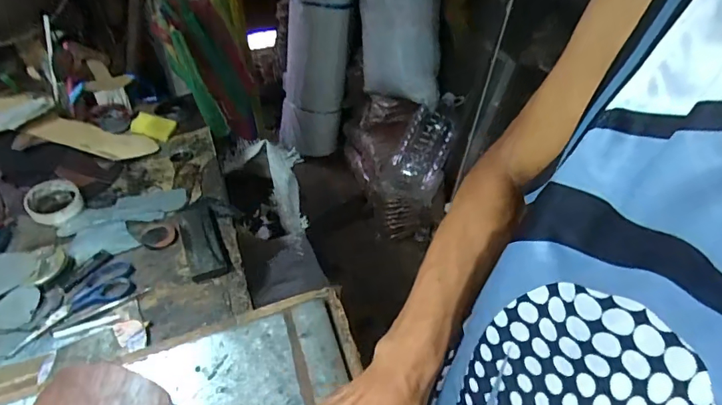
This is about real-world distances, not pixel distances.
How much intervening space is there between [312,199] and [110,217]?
4.339 feet

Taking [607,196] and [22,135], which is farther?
[22,135]

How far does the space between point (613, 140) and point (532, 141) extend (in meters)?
0.15

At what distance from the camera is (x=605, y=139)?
0.22 m

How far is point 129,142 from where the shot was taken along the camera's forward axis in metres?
0.96

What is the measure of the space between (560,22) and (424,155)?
2.125 feet

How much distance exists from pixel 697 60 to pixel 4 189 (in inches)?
40.44

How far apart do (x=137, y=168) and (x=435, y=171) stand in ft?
3.83

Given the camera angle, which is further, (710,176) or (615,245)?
(615,245)

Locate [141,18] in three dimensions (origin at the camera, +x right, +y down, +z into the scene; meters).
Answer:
(-0.484, -0.407, 1.007)

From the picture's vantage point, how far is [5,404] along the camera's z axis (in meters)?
0.52

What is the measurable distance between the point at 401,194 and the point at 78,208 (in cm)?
117.9

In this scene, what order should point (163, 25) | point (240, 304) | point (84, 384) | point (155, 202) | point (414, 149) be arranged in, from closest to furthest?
point (84, 384) < point (240, 304) < point (155, 202) < point (163, 25) < point (414, 149)

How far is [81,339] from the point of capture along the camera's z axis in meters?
0.60

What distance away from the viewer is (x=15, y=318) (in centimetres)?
62.7

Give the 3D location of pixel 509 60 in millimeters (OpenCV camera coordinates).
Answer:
(503, -481, 1548)

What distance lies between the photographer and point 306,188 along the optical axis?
2.15 metres

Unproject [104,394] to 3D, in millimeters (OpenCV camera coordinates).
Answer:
(-290, 217, 516)

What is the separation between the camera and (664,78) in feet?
0.66

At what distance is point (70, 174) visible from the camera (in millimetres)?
872

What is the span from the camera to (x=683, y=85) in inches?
7.62

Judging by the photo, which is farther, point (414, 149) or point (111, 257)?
point (414, 149)

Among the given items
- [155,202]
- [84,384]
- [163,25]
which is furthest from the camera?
[163,25]
